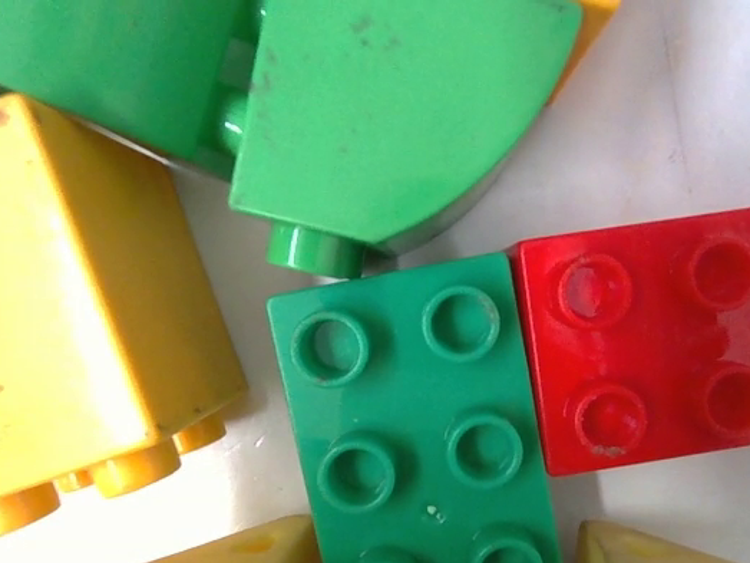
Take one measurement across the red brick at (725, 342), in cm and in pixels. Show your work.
True span: about 3.0 cm
Endpoints: (707, 214), (741, 445)
Apparent span = sqrt((741 - 707)^2 + (445 - 214)^2) = 233 px
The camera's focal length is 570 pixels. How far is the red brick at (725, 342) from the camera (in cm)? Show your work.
Distance from the camera = focal length * true span / apparent span = 570 * 3.0 / 233 = 7.3 cm
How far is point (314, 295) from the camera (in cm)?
7.1
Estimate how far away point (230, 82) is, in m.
0.069
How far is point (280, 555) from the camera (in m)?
0.076
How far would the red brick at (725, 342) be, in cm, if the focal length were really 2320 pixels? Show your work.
Distance from the camera = focal length * true span / apparent span = 2320 * 3.0 / 233 = 29.9 cm
